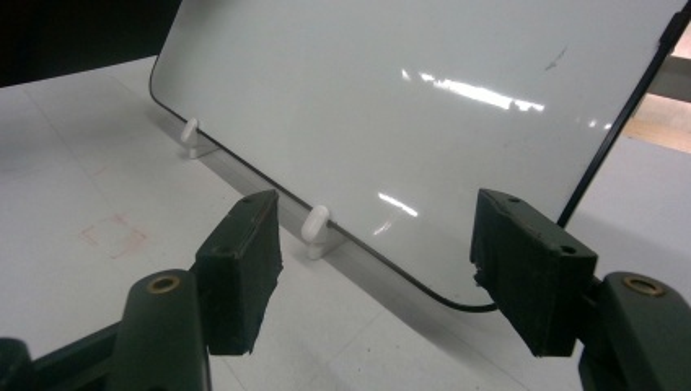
Q: how far away is the point at (362, 17) from the camera in this shot
A: 22.2 cm.
Q: Depth to the point at (36, 116), please.
A: 38.5 cm.
Q: hey which is further back, the point at (592, 121) or the point at (127, 88)
A: The point at (127, 88).
Q: Is the point at (178, 152) less than 20 cm from the camera?
A: No.
Q: How long would a straight line from the point at (362, 17) to the point at (592, 121) be?
A: 14.4 cm.
